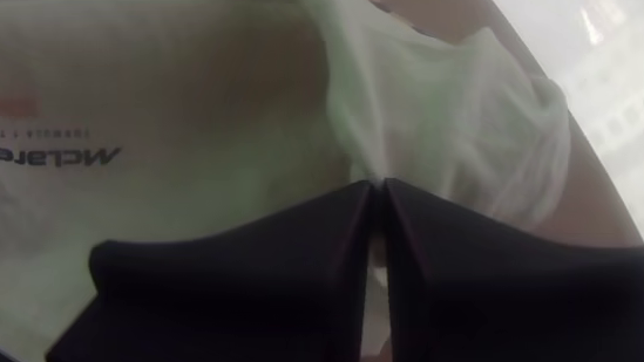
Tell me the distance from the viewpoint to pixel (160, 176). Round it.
About 17 cm.
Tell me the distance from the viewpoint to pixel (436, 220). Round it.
About 7 cm.
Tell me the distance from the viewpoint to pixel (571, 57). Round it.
About 50 cm.
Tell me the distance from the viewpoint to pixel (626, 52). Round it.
About 43 cm.
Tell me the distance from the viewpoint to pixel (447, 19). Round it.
About 31 cm.
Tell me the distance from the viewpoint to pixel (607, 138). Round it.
About 50 cm.
